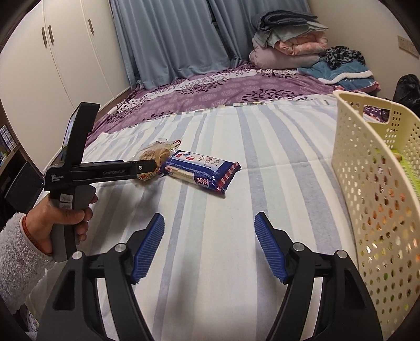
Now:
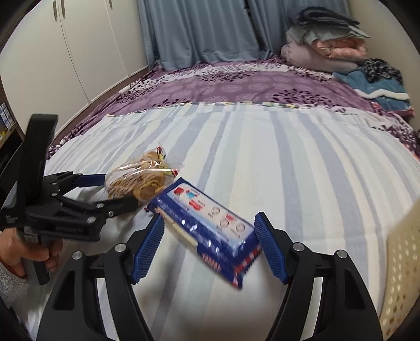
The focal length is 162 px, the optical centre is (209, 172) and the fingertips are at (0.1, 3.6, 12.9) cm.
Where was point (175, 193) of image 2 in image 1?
[177, 157]
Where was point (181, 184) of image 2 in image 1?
[180, 152]
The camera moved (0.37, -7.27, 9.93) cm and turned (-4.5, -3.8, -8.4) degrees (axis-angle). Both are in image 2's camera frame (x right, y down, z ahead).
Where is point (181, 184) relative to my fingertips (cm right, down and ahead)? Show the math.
Same point in image 1: (180, 152)
Lens distortion: small
With the camera's turn undone = (180, 152) rotated by (4.5, 3.8, 8.4) degrees = (195, 136)
Shift in y = 136 − 184 = -48 px
Pixels from centre = 136 − 172 = -36 px
Depth = (focal length × move down − pixels from centre × move ahead) ÷ shift = (162 × (-7.27) − (-36) × 9.93) ÷ (-48) = (-1177.74 − (-357.48)) ÷ (-48) = -820.26 ÷ (-48) = 17.1 cm
Right of the camera = (x − centre x) × depth ÷ focal length = (181 − 209) × 17.1 ÷ 162 = -3.0 cm
Down from the camera = (y − centre y) × depth ÷ focal length = (184 − 172) × 17.1 ÷ 162 = 1.3 cm
From the fingertips = (right, down, depth) − fingertips = (-3.0, 1.3, 17.1) − (0.1, 3.6, 12.9) = (-3.1, -2.3, 4.2) cm
Between the fingers? no
